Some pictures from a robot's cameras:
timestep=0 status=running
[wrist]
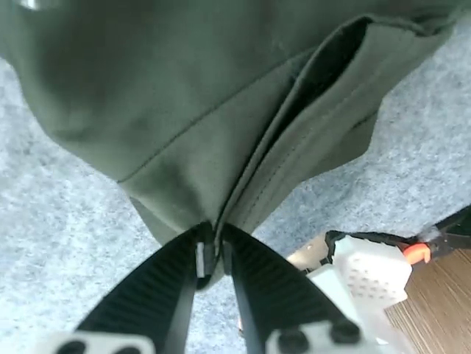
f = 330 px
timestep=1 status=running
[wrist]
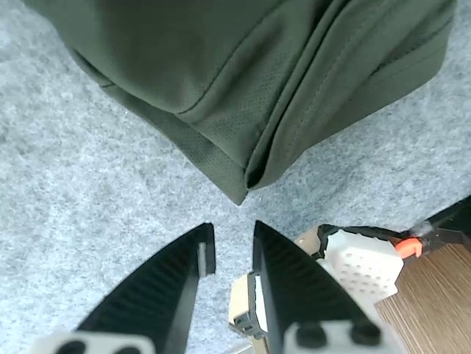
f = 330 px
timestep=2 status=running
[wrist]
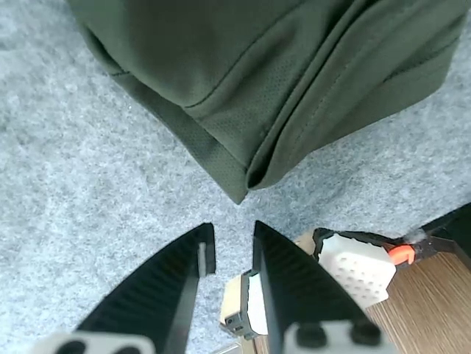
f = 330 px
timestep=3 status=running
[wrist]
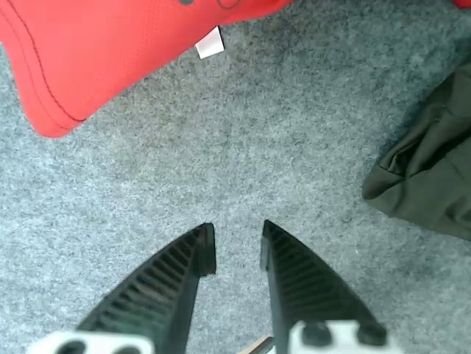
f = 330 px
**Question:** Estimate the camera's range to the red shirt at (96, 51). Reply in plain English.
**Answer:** Its depth is about 13.2 centimeters.

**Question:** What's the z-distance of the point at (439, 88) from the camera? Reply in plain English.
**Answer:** Estimated at 18.6 centimeters.

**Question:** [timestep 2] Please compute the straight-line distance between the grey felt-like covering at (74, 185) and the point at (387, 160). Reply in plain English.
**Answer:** It's about 16.0 centimeters.

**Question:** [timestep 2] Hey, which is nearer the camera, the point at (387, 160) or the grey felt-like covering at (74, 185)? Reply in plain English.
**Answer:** The grey felt-like covering at (74, 185) sits closer.

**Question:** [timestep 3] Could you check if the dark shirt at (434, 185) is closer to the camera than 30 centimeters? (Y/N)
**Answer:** Y

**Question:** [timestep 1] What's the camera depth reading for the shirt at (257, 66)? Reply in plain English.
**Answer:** Depth: 12.4 centimeters.

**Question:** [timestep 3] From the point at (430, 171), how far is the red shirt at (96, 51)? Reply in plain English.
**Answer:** 17.8 centimeters

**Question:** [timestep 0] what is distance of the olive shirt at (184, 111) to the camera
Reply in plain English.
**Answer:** 13.4 centimeters from the camera.

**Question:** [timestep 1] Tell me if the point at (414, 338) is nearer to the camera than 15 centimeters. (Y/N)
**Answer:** N

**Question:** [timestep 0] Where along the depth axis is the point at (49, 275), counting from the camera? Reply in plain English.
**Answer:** 18.6 centimeters from the camera.

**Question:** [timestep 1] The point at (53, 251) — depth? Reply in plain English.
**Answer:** I'd say 17.3 centimeters.

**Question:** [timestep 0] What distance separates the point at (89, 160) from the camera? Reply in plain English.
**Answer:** The point at (89, 160) sits about 14.0 centimeters away.

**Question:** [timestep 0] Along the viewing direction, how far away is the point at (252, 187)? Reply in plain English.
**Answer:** It's 15.0 centimeters away.

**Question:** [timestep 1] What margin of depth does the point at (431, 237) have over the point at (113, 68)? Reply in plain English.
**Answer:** It's 12.1 centimeters farther away.

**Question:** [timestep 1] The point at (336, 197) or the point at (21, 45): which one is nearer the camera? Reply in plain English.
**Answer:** The point at (21, 45) is closer.

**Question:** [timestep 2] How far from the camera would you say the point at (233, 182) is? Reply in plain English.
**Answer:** 15.6 centimeters or so.

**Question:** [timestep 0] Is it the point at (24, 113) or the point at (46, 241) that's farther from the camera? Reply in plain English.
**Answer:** It would be the point at (46, 241).

